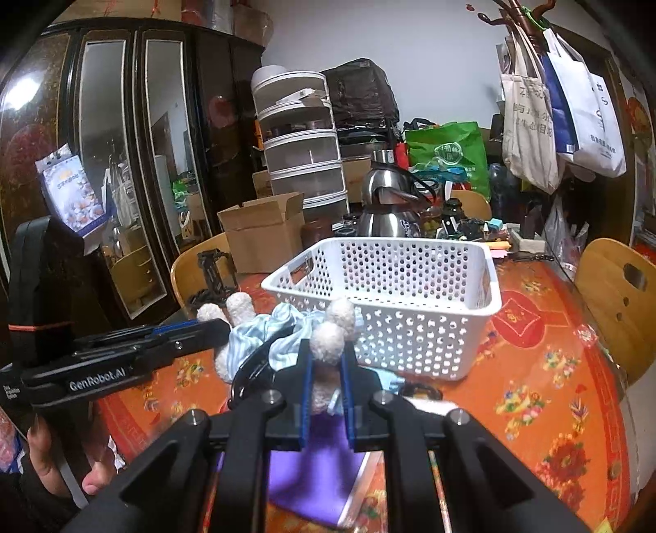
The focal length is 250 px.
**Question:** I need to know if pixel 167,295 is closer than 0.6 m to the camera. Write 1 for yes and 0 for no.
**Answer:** 0

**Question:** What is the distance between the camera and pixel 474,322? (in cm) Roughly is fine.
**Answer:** 21

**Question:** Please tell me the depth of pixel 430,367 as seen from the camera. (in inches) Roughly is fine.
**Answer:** 11

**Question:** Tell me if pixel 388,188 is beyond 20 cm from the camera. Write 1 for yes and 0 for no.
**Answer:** 1

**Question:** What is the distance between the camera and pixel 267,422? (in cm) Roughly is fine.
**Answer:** 7

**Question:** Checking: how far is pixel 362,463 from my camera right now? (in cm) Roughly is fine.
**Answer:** 15

